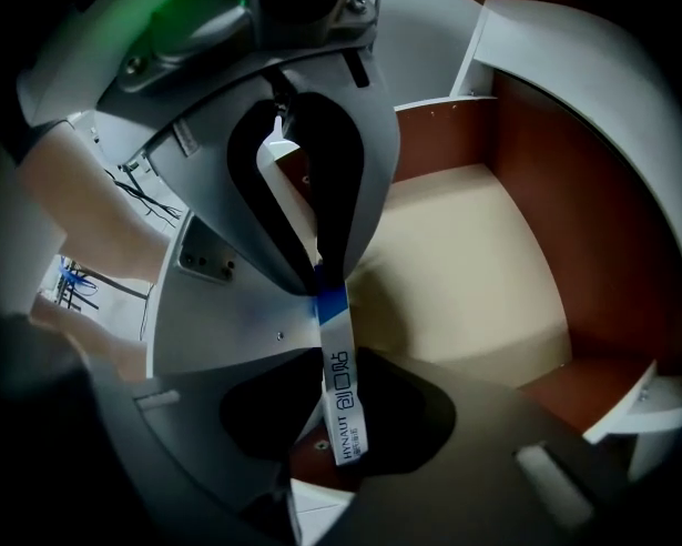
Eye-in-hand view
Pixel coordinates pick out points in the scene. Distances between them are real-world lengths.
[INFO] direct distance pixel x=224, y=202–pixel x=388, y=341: 17.2 centimeters
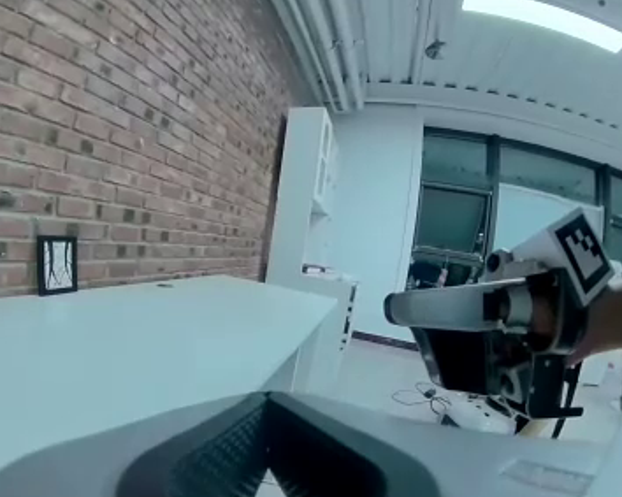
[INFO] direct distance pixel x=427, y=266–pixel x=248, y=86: 263.6 centimeters
